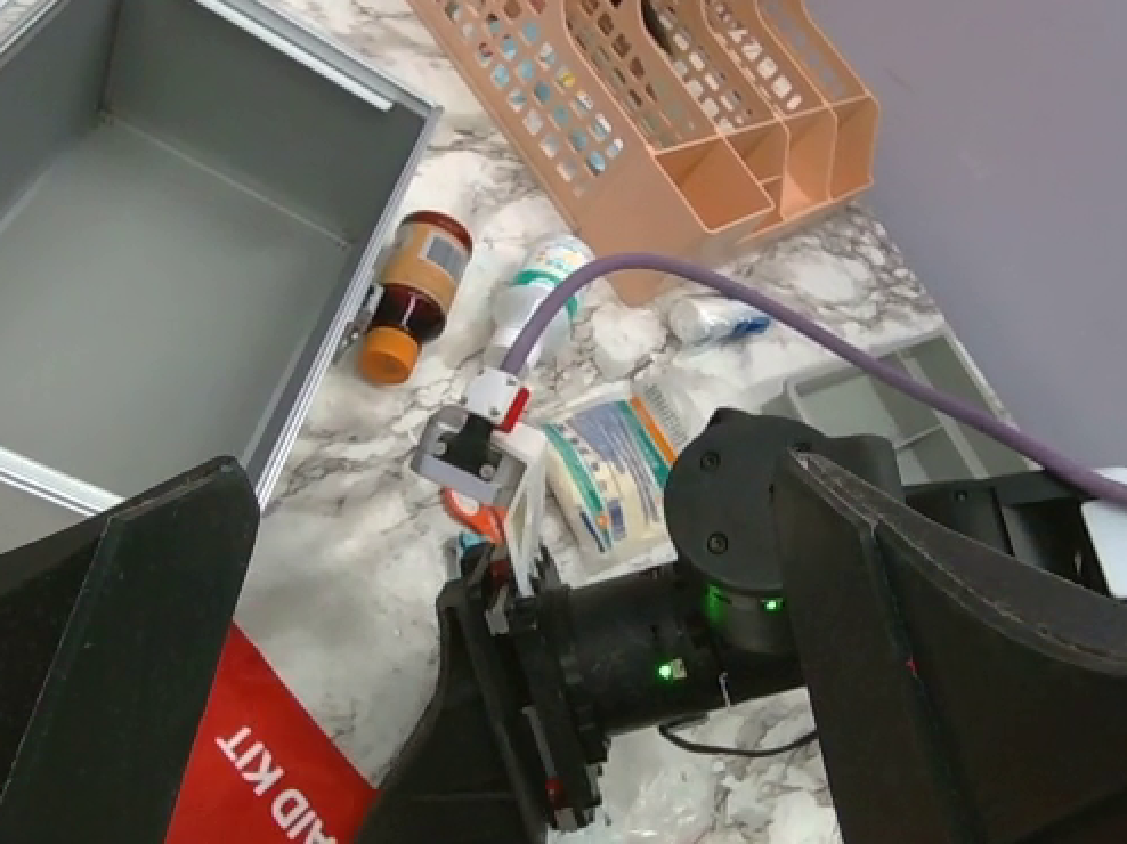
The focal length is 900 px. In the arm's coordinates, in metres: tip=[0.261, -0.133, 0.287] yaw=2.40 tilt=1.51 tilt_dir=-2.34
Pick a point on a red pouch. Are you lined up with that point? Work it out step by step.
Red pouch: at (274, 801)
Going straight down, the gripper lands at: (185, 773)
Offset right in the picture ≈ 0.031 m
Offset up in the picture ≈ -0.009 m
Picture right, in the arm's axes = (cos(yaw), sin(yaw)) = (cos(2.40), sin(2.40)) = (-0.737, 0.675)
Picture up, in the arm's axes = (-sin(yaw), cos(yaw)) = (-0.675, -0.737)
Move = offset right * picture right + offset up * picture up = 0.031 * (-0.737, 0.675) + (-0.009) * (-0.675, -0.737) = (-0.017, 0.028) m
Target = tip + move = (0.261, -0.133) + (-0.017, 0.028) = (0.244, -0.105) m
Distance to move = sqrt((-0.017)^2 + 0.028^2) = 0.033 m
Lined up (within 0.02 m)? 0.033 >= 0.02, so no
